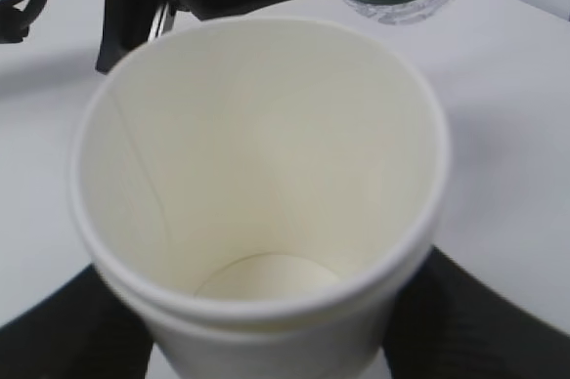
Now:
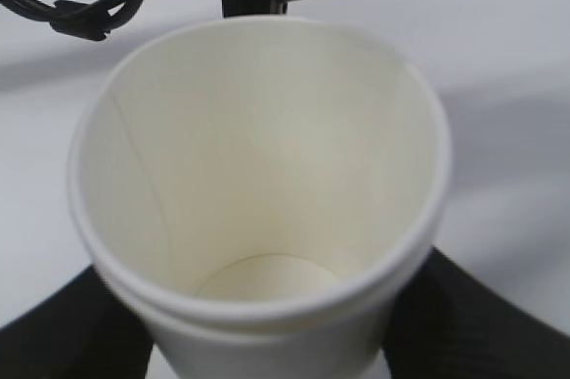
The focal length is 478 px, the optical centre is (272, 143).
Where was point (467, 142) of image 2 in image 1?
hidden
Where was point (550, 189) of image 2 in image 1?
[456, 181]
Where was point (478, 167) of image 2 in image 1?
hidden
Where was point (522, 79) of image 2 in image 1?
[434, 87]
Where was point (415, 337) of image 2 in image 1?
on the gripper
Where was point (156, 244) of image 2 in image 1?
moved
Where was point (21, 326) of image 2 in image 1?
on the gripper
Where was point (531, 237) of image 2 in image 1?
[438, 225]
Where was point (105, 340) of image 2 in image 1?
on the gripper
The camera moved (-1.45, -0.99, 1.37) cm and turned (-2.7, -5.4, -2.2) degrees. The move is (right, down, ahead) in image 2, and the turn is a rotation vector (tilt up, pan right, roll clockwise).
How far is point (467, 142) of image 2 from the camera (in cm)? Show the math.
Same point in image 1: hidden, so can't triangulate
Depth by eye ≈ 28.5 cm
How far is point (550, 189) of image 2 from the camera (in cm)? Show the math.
Same point in image 1: (456, 181)
Lens distortion: small
Without the rotation = (456, 181) rotated by (2.7, 5.4, 2.2) degrees = (508, 168)
Shift in x = 508 − 550 = -42 px
Pixels from centre = 508 − 272 = 236 px
Depth = (focal length × move right − pixels from centre × move ahead) ÷ shift = (478 × (-1.45) − 236 × 1.37) ÷ (-42) = (-693.1 − 323.32) ÷ (-42) = -1016.42 ÷ (-42) = 24.2 cm
